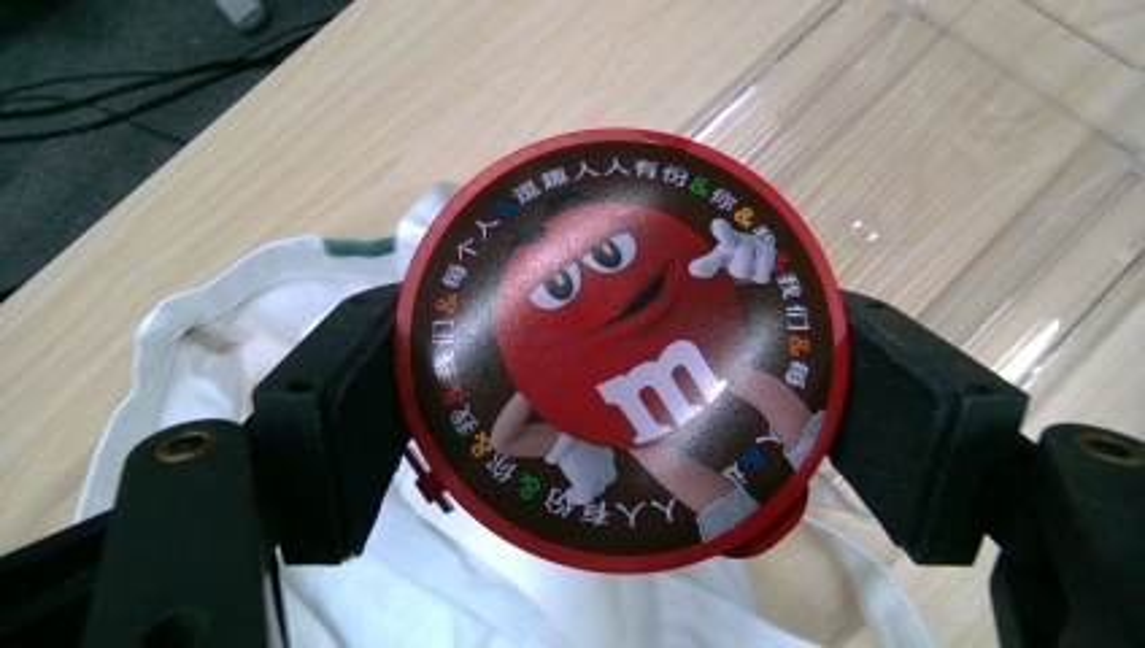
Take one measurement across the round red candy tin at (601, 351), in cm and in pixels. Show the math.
Physical size ~ 5.7 cm
Opposite edges: (398, 351), (846, 351)
Size in the image = 846 - 398 = 448 px
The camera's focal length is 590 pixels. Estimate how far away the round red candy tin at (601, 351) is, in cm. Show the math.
Distance = focal length * physical size / size in the image = 590 * 5.7 / 448 = 7.5 cm
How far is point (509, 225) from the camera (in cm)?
7.5
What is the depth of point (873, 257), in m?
0.304
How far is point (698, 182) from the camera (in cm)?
7.4
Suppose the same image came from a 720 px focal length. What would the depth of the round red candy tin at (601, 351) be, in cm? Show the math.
Distance = focal length * physical size / size in the image = 720 * 5.7 / 448 = 9.2 cm
